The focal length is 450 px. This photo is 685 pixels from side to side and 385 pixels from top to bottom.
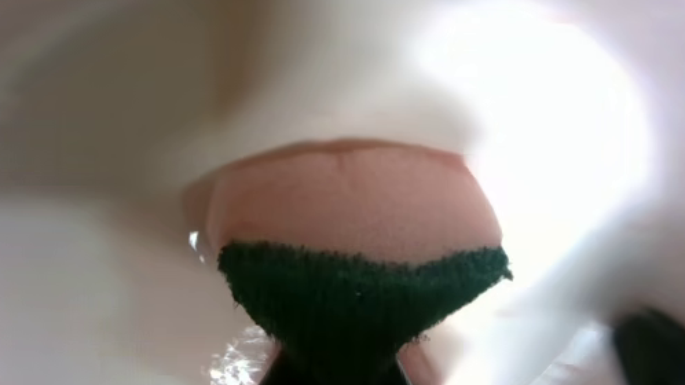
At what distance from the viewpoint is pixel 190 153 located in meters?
0.082

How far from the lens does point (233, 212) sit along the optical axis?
0.084 meters

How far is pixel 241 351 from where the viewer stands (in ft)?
0.365

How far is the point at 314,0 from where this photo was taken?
2.80 inches

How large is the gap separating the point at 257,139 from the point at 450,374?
0.091 m

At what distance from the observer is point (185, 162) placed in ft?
0.272

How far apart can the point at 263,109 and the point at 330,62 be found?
0.58 inches

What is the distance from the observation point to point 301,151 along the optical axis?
0.280 ft

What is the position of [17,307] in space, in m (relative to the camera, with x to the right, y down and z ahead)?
(-0.070, 0.025, 0.094)

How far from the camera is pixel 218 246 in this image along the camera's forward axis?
0.286ft

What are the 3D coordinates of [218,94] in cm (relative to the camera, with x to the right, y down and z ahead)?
(-2.2, -1.7, 7.7)

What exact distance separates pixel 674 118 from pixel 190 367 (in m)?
0.125

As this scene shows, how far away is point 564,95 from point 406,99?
0.104 ft

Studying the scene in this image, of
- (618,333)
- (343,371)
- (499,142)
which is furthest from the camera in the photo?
(618,333)

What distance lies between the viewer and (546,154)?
0.310ft

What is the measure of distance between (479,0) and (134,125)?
0.063m

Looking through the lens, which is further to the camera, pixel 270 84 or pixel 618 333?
pixel 618 333

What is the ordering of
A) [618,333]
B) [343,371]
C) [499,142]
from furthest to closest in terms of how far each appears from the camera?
[618,333], [499,142], [343,371]

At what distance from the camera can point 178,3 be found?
6.8 cm

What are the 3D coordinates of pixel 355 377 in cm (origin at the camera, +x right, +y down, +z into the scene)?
(0.2, 2.8, 6.8)

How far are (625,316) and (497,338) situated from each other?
0.034 m

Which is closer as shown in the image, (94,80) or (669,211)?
(94,80)

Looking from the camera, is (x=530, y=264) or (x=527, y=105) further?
(x=530, y=264)
